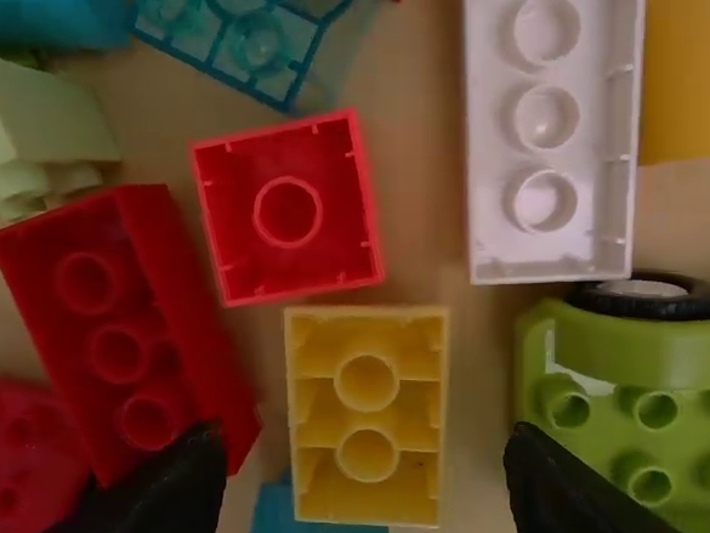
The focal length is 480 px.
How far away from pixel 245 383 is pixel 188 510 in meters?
0.043

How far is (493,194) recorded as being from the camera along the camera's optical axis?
0.095 metres

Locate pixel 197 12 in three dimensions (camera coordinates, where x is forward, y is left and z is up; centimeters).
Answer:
(10.0, 3.3, 5.3)

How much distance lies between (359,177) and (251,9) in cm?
4.5

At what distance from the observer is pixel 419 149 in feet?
0.349

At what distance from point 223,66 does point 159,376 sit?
0.068 meters

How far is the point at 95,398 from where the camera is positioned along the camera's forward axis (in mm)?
102

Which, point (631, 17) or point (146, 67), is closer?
point (631, 17)

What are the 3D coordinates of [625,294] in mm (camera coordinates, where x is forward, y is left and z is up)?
(93, -54, -6)

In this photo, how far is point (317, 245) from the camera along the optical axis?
0.095 m

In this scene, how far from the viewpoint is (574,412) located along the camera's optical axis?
9.9 cm

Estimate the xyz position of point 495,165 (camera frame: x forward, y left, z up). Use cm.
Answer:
(9.4, -2.8, 2.0)

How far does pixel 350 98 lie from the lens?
10.6 cm

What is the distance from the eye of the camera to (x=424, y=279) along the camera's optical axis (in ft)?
0.370

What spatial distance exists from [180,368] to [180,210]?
0.124 ft

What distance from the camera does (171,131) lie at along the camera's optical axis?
0.368 ft

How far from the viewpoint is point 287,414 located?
12.3cm

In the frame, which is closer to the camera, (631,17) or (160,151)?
(631,17)

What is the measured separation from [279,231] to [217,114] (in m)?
0.037

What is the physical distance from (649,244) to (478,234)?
0.041m

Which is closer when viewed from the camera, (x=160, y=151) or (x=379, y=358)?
(x=379, y=358)
